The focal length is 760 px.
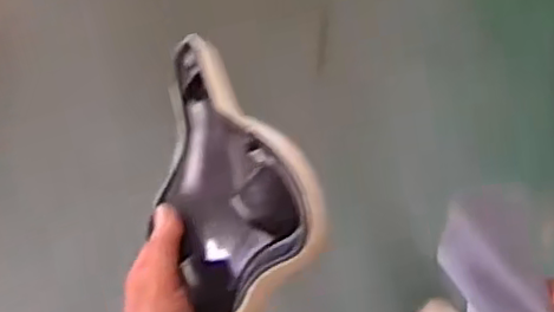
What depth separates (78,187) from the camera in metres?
1.65

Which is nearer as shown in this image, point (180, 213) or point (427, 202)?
point (180, 213)

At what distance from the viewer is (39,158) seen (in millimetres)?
1621

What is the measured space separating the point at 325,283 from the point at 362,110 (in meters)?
0.49

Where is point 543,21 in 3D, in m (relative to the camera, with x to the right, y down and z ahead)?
(0.601, -0.302, 1.678)

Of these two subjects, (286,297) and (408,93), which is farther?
(408,93)

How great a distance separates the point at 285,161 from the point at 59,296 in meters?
1.26

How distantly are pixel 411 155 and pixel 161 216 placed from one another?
51.42 inches

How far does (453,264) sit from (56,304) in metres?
1.14

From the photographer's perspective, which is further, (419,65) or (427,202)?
(419,65)

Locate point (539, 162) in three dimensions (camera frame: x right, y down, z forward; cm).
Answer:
(53.9, 1.3, 153.4)

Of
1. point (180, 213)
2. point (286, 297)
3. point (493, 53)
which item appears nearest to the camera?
point (180, 213)

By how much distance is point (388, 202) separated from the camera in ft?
5.23

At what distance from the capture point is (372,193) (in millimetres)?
1594

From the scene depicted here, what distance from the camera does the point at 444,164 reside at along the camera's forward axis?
167.7cm

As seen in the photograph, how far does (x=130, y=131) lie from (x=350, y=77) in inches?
21.66

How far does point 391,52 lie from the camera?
73.00 inches

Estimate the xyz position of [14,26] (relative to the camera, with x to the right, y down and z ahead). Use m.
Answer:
(-0.619, -0.307, 1.868)

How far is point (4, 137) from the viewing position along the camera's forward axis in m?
1.60

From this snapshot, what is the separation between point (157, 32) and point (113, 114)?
0.34m

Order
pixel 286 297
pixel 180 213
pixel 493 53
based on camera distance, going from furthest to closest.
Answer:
pixel 493 53, pixel 286 297, pixel 180 213

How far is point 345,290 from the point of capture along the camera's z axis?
1546 mm

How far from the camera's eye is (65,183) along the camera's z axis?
1638mm
